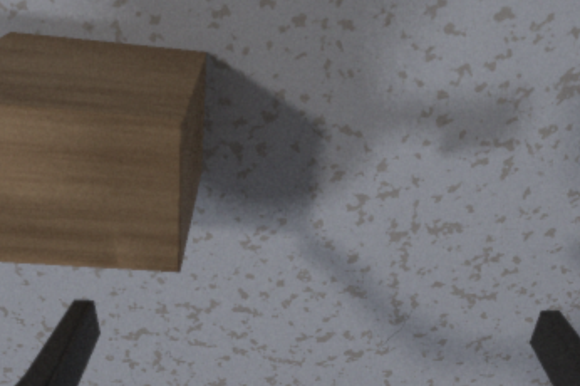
### Up or down in my own frame, to aim at the block at (61,151)? Answer in a sentence.
To point right at the block at (61,151), the image-frame shift for the gripper is up.

### You're trying to reach the block at (61,151). Move left or right? Answer in a sentence.
Relative to the gripper, the block at (61,151) is on the left.

### Teleop here — fingers closer to the spot at (299,385) or the spot at (307,7)? Answer in a sentence.
Of the two candidates, the spot at (299,385) and the spot at (307,7), the one nearest the TCP is the spot at (307,7).

